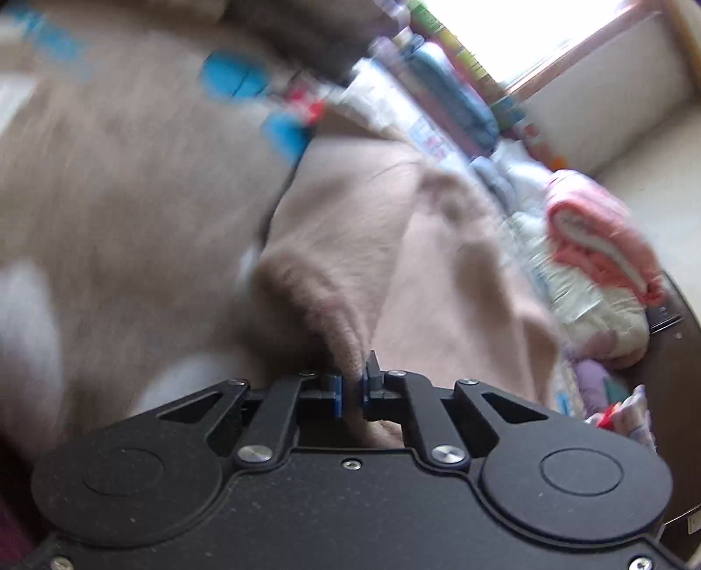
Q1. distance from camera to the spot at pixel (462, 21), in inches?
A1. 50.1 inches

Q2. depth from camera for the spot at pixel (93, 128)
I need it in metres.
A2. 0.122 metres

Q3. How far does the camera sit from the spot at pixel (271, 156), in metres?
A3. 0.226 metres

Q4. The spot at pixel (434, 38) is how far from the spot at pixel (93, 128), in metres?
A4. 1.723 metres

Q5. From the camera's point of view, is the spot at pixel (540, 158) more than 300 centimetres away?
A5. no

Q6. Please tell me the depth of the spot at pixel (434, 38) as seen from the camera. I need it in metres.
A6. 1.280 metres

